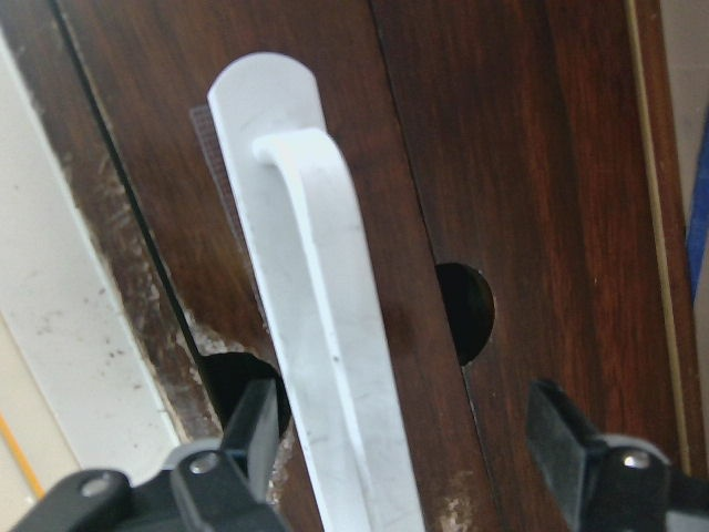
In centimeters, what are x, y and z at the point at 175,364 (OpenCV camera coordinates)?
(-5.3, 2.8, 14.5)

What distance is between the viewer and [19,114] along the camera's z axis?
4.97 inches

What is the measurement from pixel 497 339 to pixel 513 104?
8.2cm

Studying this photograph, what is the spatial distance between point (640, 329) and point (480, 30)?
13.6cm

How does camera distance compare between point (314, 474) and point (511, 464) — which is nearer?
point (314, 474)

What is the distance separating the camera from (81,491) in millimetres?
93

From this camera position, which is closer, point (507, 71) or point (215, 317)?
point (215, 317)

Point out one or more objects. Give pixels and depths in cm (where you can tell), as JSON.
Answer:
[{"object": "drawer", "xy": [521, 165], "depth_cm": 17.9}, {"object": "white handle", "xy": [320, 333]}]

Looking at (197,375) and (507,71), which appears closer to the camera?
(197,375)

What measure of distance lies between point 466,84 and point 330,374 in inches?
3.96

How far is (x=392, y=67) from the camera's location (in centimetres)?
15.7

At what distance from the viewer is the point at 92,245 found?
136mm

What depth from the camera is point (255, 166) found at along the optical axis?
13.8cm

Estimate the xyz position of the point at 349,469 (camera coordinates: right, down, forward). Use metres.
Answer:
(-0.004, 0.063, 0.160)

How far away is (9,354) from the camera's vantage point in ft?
0.449

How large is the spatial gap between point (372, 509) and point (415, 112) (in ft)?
0.380

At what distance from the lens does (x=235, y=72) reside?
0.443 feet

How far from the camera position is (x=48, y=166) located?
0.429ft
